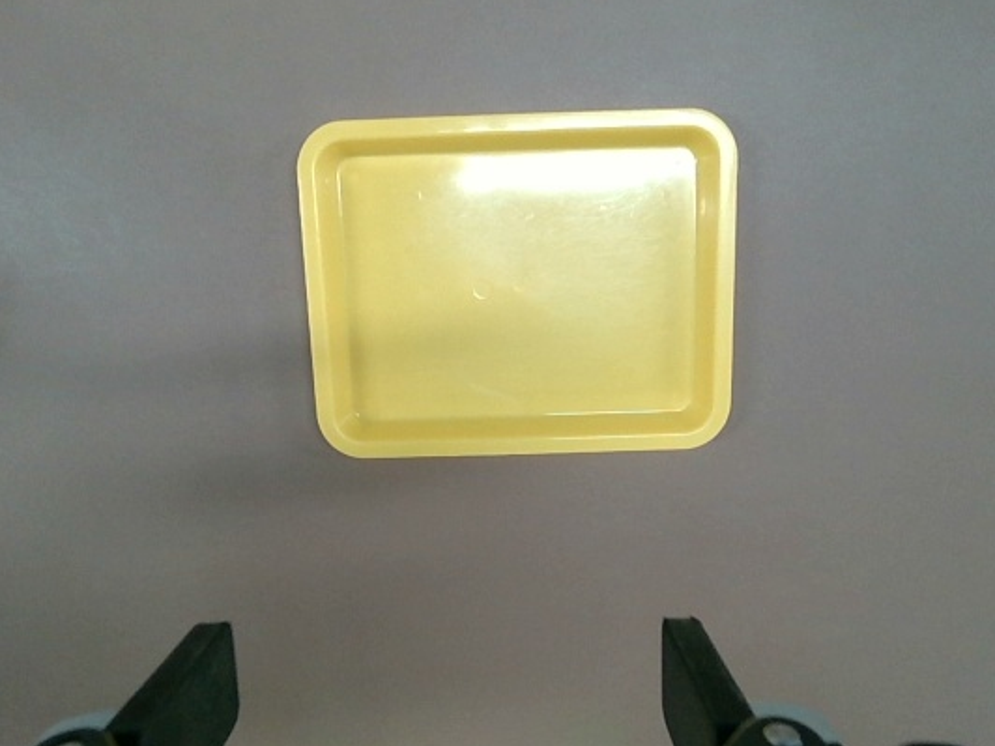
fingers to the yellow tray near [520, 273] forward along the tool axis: 0.434 meters
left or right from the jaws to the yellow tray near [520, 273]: Right
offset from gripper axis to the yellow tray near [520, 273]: Right: 0.033 meters, then up: 0.087 meters
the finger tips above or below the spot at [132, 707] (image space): Above
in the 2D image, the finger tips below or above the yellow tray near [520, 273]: Below
